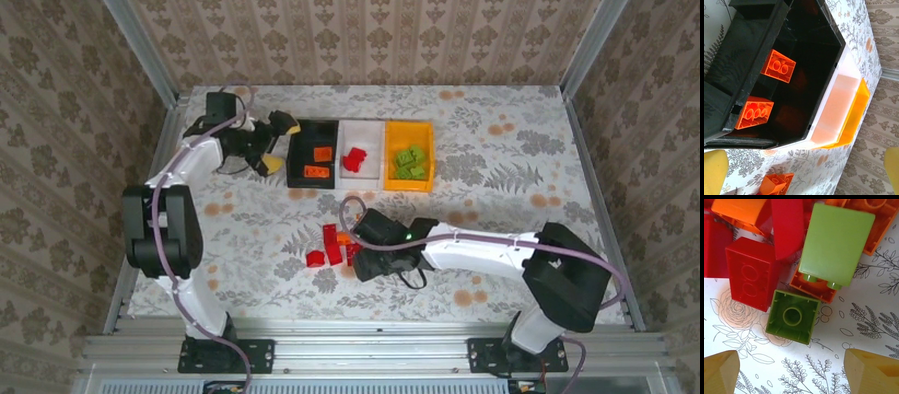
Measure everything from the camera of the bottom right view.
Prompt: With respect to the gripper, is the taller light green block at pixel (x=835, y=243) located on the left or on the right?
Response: Right.

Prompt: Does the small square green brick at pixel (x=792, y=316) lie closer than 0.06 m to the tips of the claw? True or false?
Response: True.

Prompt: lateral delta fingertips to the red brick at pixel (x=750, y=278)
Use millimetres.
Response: 29 mm left.

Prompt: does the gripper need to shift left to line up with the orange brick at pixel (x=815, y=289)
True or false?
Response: False.

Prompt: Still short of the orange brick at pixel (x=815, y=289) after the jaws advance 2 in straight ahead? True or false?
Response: False.

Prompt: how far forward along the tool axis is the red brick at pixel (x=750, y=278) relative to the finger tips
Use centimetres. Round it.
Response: 4 cm.

